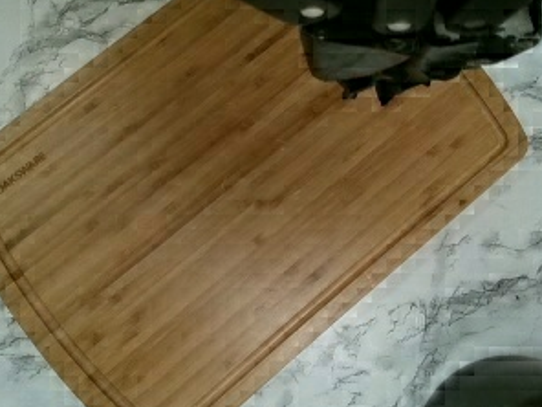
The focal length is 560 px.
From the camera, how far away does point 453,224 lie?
476 mm

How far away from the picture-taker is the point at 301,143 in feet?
1.533

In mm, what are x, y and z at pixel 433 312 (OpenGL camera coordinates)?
(133, -89, -466)

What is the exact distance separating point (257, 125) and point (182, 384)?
215 mm

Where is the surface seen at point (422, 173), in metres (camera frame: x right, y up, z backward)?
(0.125, 0.025, -0.466)

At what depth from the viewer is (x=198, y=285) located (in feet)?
1.482

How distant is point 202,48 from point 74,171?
14.9cm

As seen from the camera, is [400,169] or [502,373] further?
[400,169]

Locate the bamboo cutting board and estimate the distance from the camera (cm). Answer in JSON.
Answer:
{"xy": [231, 208], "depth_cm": 45.9}

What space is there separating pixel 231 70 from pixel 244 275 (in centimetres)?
17.3

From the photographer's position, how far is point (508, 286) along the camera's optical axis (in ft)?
1.544

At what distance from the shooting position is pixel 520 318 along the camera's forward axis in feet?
1.536

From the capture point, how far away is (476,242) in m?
0.475

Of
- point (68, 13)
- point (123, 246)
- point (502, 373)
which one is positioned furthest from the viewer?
point (68, 13)

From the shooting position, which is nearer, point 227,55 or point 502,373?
point 502,373

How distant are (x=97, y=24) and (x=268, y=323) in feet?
0.989

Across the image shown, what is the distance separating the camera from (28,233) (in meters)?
0.460

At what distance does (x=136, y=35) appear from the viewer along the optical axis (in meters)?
0.484
